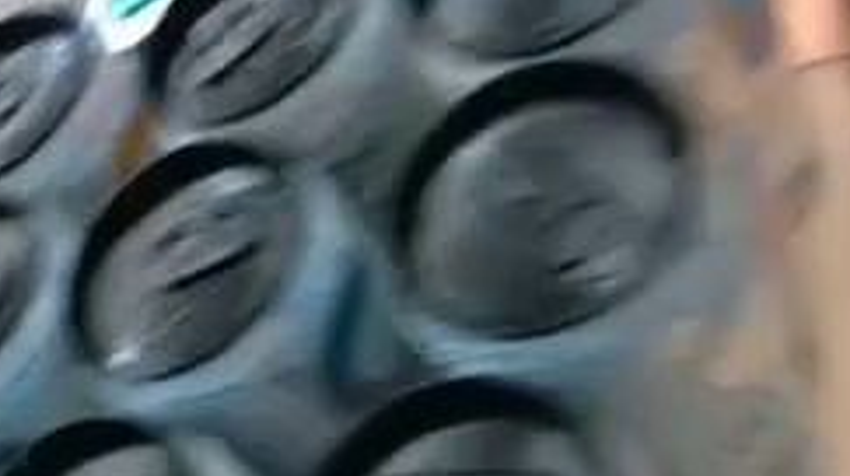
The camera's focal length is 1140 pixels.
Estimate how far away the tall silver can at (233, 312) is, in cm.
20.1
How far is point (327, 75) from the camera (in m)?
0.220
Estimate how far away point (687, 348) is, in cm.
17.4
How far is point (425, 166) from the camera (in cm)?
19.0
